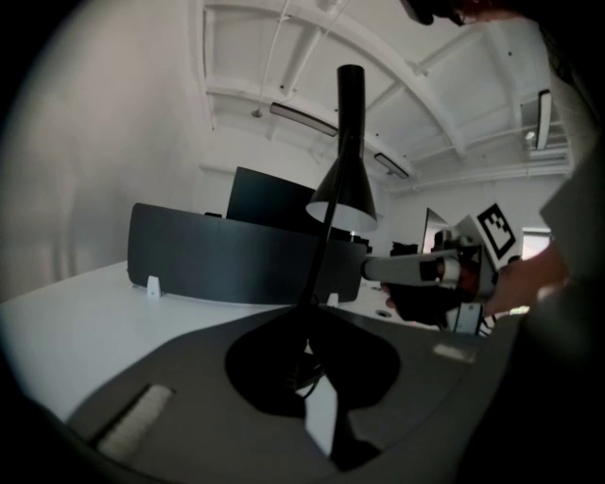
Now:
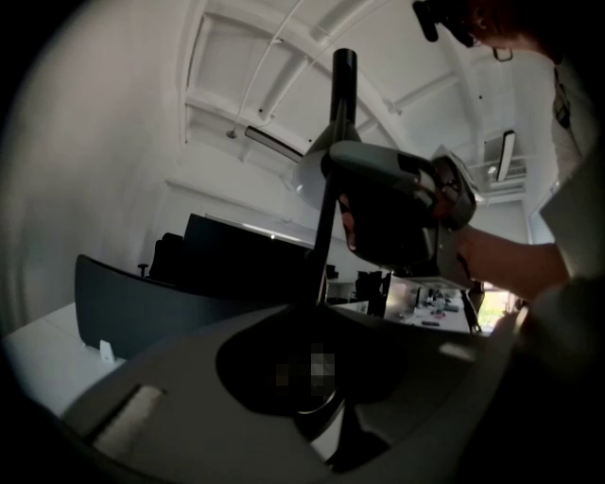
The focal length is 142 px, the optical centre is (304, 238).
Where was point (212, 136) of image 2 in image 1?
[238, 119]
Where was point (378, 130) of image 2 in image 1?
[406, 94]
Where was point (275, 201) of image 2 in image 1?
[306, 176]
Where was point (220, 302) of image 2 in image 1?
[269, 230]
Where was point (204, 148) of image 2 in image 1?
[231, 132]
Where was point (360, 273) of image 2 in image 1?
[396, 244]
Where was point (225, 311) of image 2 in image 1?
[273, 239]
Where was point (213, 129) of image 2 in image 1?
[238, 112]
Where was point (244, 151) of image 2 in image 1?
[271, 129]
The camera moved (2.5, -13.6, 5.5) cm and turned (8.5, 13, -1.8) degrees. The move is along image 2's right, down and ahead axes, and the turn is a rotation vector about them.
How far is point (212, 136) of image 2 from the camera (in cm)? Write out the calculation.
Match in image 1: (238, 119)
Lens distortion: too large to triangulate
Depth by eye ≈ 241.3 cm
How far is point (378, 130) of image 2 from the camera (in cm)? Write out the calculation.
Match in image 1: (406, 94)
Lens distortion: too large to triangulate
Depth by eye ≈ 205.4 cm
